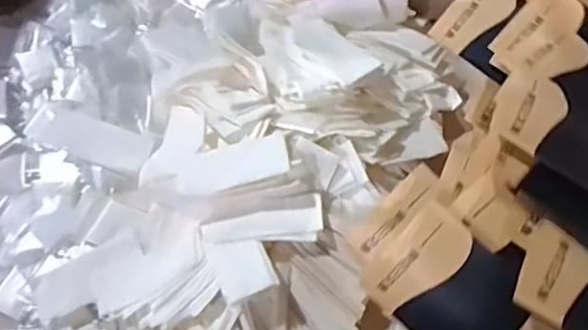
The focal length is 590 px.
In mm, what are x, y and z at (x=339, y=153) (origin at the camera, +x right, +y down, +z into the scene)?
(43, -11, 538)

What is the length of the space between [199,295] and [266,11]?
0.34 meters

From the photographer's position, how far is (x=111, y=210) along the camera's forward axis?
574mm

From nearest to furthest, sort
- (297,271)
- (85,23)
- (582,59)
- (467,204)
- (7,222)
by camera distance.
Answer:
(467,204), (582,59), (297,271), (7,222), (85,23)

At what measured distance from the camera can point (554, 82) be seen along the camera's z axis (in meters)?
0.37

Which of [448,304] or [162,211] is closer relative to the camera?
[448,304]

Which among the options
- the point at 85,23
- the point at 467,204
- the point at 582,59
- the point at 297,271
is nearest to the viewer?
the point at 467,204

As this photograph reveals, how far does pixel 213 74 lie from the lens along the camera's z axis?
1.876ft

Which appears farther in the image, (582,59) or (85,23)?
(85,23)

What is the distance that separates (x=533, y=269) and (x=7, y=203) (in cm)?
48.7

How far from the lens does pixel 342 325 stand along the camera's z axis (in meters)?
0.51

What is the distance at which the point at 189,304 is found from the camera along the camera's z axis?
52.2 cm

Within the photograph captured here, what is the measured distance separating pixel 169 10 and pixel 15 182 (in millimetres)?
251

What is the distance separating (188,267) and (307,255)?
10.6 cm

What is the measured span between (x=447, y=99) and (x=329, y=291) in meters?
0.23

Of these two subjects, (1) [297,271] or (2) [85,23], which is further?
(2) [85,23]

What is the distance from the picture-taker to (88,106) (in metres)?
0.62

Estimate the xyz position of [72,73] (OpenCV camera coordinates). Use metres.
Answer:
(-0.231, -0.098, 0.633)

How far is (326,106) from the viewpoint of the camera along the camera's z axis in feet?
1.87

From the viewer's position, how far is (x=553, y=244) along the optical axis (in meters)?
0.32

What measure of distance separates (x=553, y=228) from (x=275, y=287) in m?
0.26

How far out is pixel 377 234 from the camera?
372 millimetres

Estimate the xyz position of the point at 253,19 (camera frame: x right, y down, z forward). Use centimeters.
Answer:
(-4.6, -17.0, 67.9)
